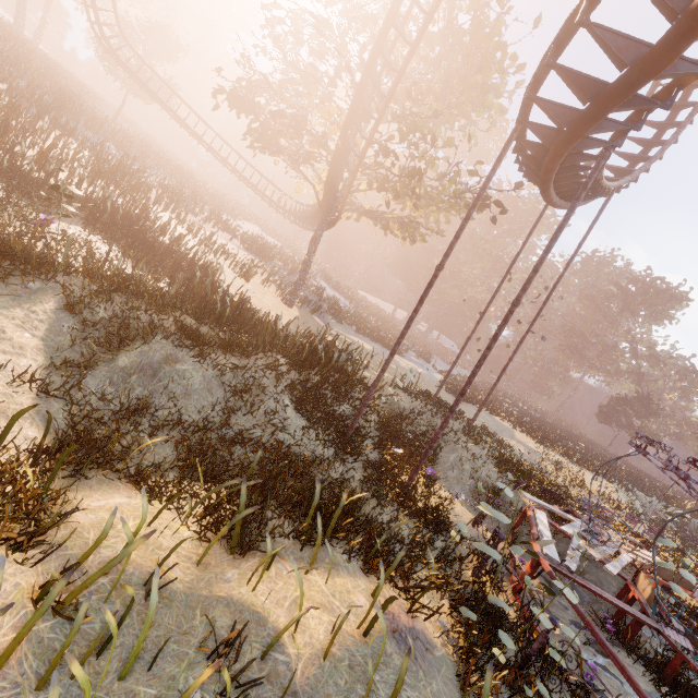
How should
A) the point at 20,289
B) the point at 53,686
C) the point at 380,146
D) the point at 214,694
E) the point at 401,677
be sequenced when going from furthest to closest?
the point at 380,146 → the point at 20,289 → the point at 401,677 → the point at 214,694 → the point at 53,686

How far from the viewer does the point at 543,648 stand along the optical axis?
20.9 ft

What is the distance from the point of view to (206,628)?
157 inches

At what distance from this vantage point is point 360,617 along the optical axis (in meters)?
4.93

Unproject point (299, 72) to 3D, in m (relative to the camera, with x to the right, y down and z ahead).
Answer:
(-2.53, -14.11, 17.81)

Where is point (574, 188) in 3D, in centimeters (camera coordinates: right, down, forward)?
(728, -520, 1129)

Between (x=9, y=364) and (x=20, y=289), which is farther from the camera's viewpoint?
(x=20, y=289)

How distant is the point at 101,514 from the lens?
4.54 metres

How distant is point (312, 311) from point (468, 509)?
58.9ft

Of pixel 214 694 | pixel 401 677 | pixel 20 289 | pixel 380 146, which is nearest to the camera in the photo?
pixel 214 694

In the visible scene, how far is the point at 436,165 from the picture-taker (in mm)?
21641

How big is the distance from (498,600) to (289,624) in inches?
138

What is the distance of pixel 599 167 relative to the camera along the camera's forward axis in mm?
8062

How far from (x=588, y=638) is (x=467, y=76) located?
22.2 m

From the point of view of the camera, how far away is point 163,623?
3.79m

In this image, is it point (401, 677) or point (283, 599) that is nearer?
point (401, 677)

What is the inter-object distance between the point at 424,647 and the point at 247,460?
4317mm

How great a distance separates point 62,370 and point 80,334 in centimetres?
110

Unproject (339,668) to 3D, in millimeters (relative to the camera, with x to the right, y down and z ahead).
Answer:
(-111, 3835, 4195)

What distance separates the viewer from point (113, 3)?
2598 cm

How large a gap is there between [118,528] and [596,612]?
1132 centimetres

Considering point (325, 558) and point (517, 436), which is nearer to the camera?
point (325, 558)

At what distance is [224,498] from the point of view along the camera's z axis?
5883 millimetres
